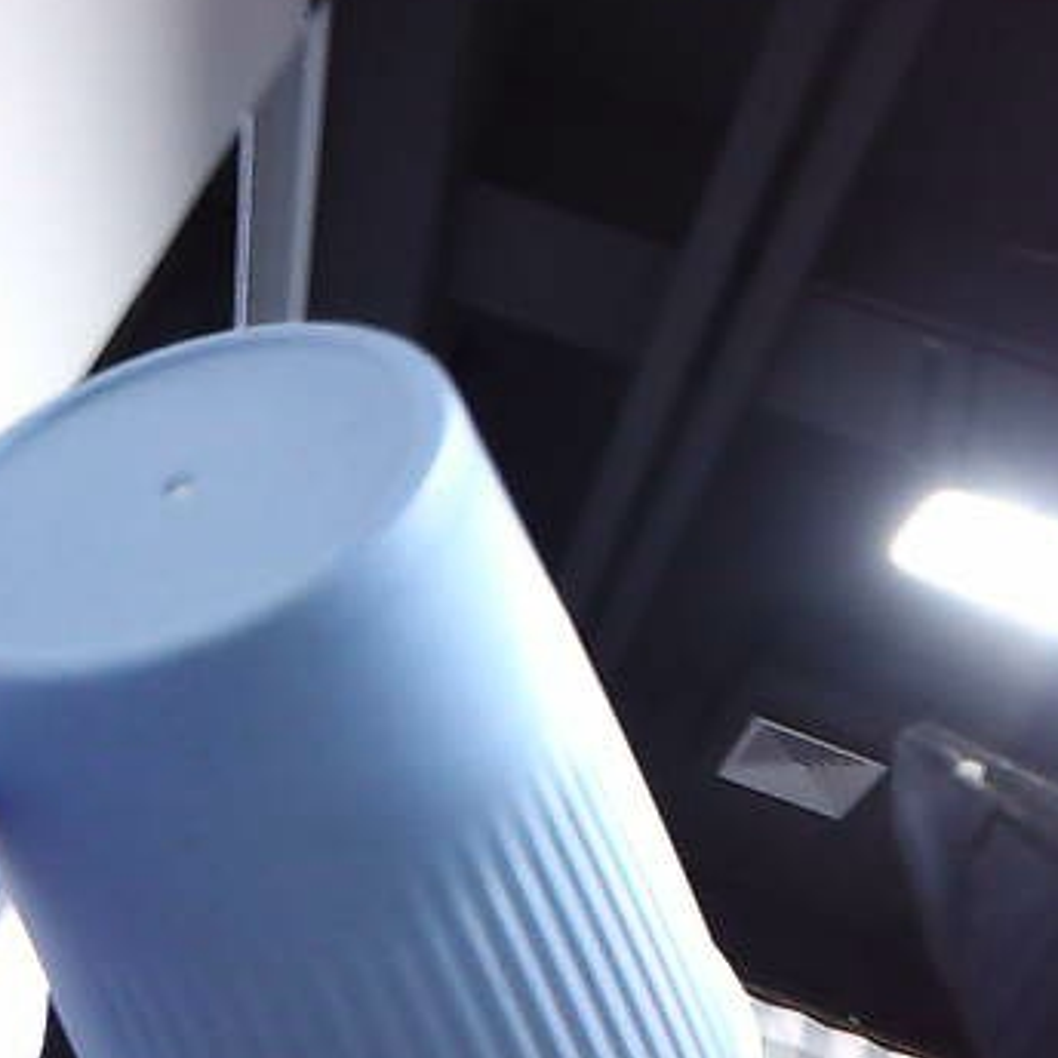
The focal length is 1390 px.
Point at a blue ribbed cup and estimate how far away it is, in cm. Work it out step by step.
Position in the image: (389, 973)
Opposite edges: (47, 970), (609, 715)
Apparent size = √((609 - 47)² + (970 - 715)²) = 617 px
Real size ≈ 5.0 cm
Depth = focal length · real size / apparent size = 1390 · 5.0 / 617 = 11.3 cm
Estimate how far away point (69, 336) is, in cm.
164.4
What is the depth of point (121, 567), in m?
0.105
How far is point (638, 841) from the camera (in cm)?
11.6
